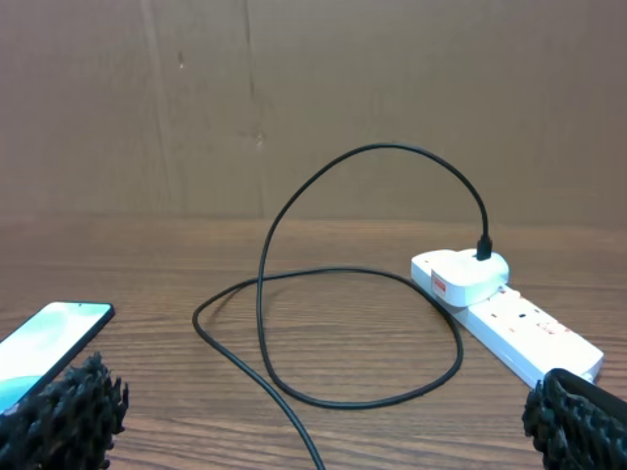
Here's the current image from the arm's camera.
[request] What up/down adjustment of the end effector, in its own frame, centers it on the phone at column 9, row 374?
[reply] 182 mm down
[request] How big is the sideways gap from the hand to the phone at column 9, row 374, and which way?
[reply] 274 mm to the left
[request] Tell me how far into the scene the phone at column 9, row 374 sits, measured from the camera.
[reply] approximately 350 mm
